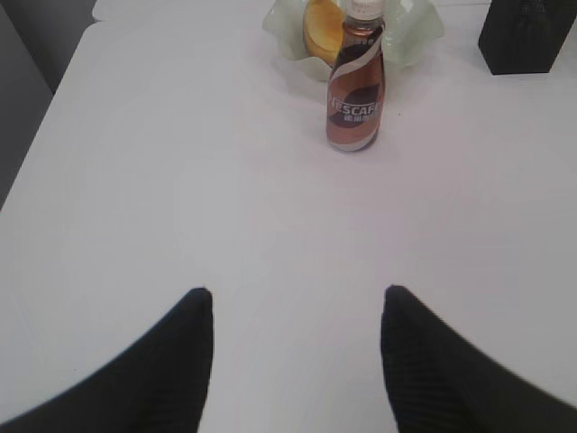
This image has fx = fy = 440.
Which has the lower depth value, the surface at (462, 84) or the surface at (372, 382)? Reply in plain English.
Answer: Looking at the surface at (462, 84) and the surface at (372, 382), the camera sits closer to the surface at (372, 382).
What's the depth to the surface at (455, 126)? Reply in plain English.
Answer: From the lens, the surface at (455, 126) is about 50.4 cm away.
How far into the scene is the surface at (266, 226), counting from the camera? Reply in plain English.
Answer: The distance between the lens and the surface at (266, 226) is 42.8 cm.
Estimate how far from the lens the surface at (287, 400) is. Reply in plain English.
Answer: By my estimate, the surface at (287, 400) is 33.2 cm from the camera.
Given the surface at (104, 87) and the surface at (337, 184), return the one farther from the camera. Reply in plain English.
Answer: Measured from the camera, the farther of the surface at (104, 87) and the surface at (337, 184) is the surface at (104, 87).
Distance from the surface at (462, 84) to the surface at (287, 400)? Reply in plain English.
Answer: As the crow flies, the surface at (287, 400) to the surface at (462, 84) is 42.4 cm.
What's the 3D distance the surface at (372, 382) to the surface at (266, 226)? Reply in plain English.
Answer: Taking depth into account, the surface at (372, 382) and the surface at (266, 226) are 16.7 cm apart.
